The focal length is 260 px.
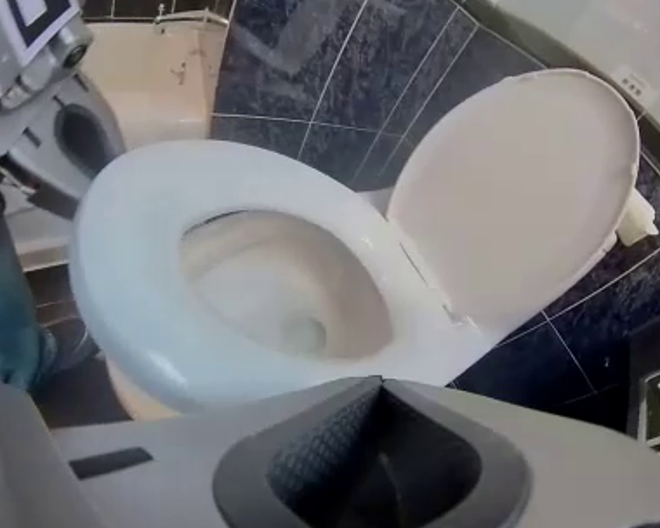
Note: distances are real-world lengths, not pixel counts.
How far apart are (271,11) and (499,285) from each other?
0.615 metres

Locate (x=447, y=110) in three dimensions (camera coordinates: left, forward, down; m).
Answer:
(-0.320, 0.620, -0.440)

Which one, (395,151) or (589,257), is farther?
(395,151)

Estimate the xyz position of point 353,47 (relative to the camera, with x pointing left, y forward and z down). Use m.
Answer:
(-0.031, 0.459, -0.462)

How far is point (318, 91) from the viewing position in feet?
1.746

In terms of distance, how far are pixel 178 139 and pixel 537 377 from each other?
1.073 meters

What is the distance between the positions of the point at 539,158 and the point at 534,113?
0.078 meters

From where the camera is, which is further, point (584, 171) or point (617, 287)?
point (617, 287)

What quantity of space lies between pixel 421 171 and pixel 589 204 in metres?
0.297

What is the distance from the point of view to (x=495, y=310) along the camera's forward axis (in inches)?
14.64

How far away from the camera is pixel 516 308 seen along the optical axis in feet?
1.135

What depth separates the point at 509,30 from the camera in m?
0.401

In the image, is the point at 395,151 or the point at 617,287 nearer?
the point at 617,287

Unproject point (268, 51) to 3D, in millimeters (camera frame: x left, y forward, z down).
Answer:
(134, 414, -396)

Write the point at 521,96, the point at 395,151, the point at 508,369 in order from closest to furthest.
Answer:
the point at 521,96 → the point at 508,369 → the point at 395,151

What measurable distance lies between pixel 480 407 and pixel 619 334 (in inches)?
25.70

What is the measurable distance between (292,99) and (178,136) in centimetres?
26.7

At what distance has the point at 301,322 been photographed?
22.20 inches

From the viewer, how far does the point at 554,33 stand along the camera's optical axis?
0.319 metres

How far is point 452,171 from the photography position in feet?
1.357

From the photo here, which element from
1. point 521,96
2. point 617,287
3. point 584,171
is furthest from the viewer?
point 617,287

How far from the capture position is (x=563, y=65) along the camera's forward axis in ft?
1.090

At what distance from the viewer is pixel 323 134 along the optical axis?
2.142 feet
